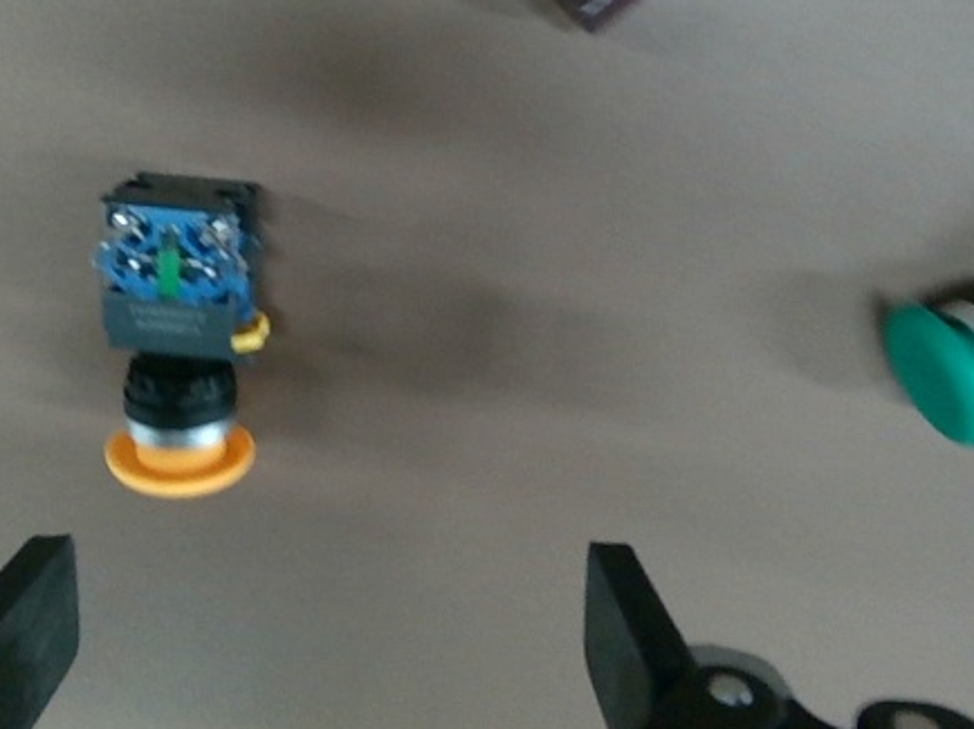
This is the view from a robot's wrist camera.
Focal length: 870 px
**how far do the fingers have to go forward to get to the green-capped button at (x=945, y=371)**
Approx. 5.2 centimetres.

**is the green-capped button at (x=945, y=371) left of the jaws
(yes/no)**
no

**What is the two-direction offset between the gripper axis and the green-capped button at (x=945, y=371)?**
Right: 14.8 centimetres and up: 2.2 centimetres.

